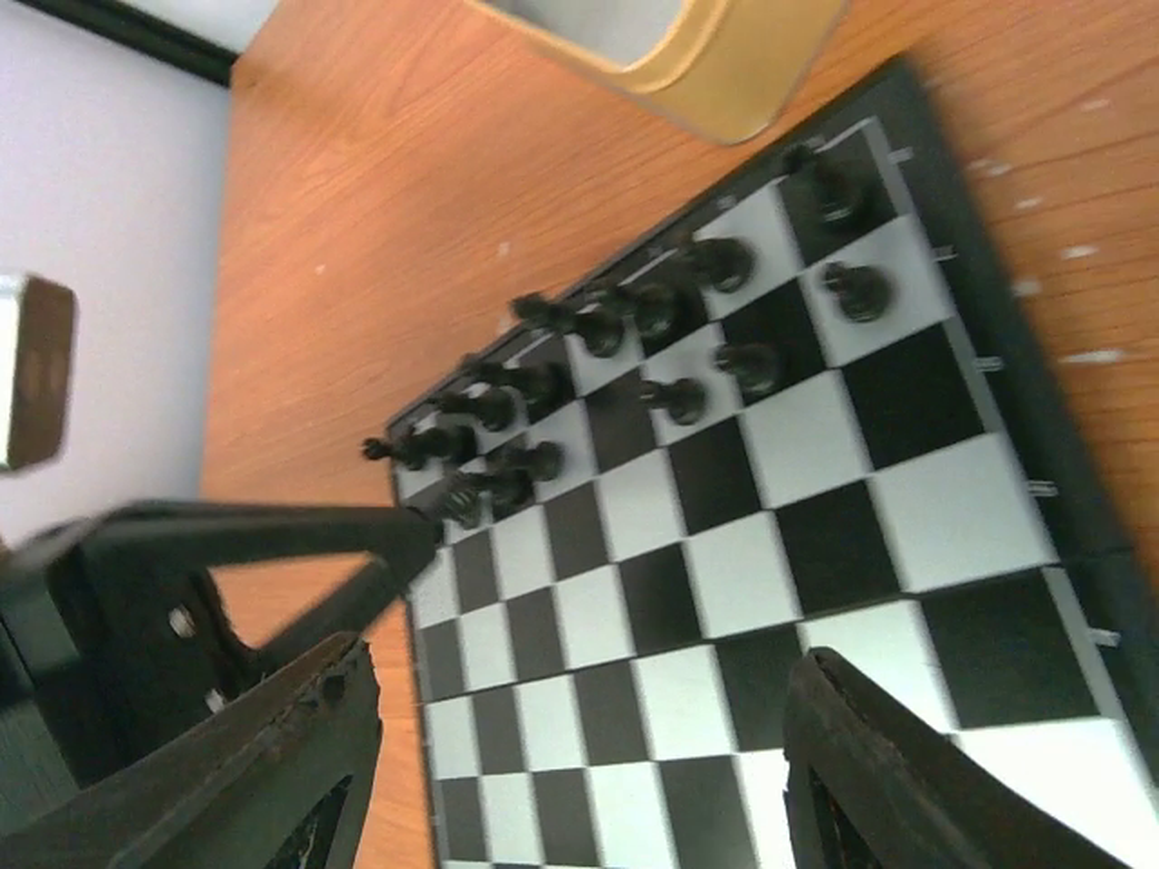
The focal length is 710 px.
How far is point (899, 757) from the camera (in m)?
0.062
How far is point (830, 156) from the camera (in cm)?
20.6
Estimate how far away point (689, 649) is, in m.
0.221
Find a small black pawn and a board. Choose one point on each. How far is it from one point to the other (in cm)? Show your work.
Small black pawn: at (862, 290), depth: about 18.5 cm
Board: at (902, 511), depth: about 18.1 cm
Offset in the image plane: about 5.8 cm
Depth offset = 18.5 - 18.1 = 0.4 cm
Total distance = sqrt(offset in the image plane^2 + depth offset^2) = sqrt(5.8^2 + 0.4^2) = 5.8 cm
